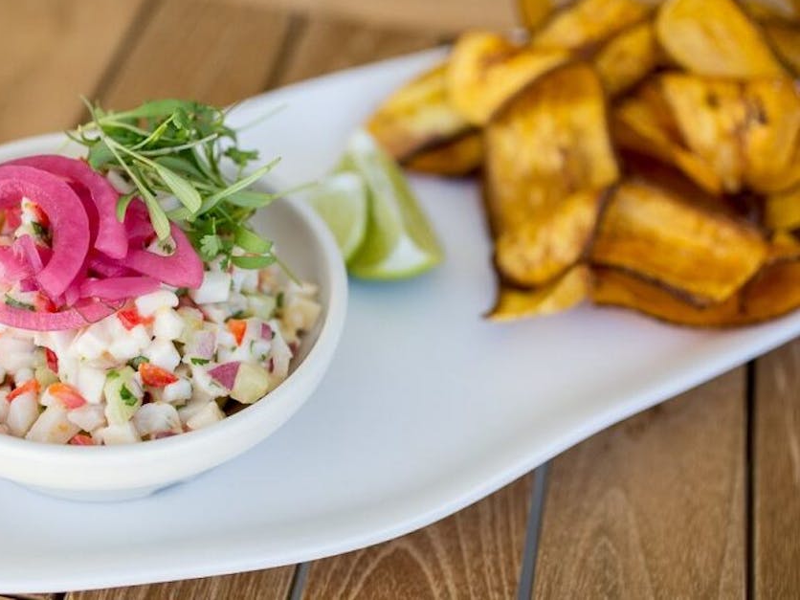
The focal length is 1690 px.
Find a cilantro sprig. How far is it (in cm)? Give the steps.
Location: (185, 174)
Edge pixels: (85, 101), (275, 258)
Apparent size = √((275 - 85)² + (258 - 101)²) = 246 px
True size ≈ 7.0 cm
Depth = focal length · true size / apparent size = 1690 · 7.0 / 246 = 48.1 cm
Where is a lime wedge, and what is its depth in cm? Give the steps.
Location: (388, 217)
Edge pixels: (361, 131), (407, 277)
Apparent size = √((407 - 361)² + (277 - 131)²) = 153 px
True size ≈ 5.1 cm
Depth = focal length · true size / apparent size = 1690 · 5.1 / 153 = 56.3 cm
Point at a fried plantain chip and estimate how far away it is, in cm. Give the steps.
Location: (677, 244)
Edge pixels: (600, 219), (757, 269)
Apparent size = √((757 - 600)² + (269 - 219)²) = 165 px
True size ≈ 5.2 cm
Depth = focal length · true size / apparent size = 1690 · 5.2 / 165 = 53.3 cm
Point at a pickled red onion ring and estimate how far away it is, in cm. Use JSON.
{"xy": [39, 319], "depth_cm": 45.3}
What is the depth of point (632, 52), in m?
0.59
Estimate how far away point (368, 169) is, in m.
0.58
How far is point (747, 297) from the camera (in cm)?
54.7
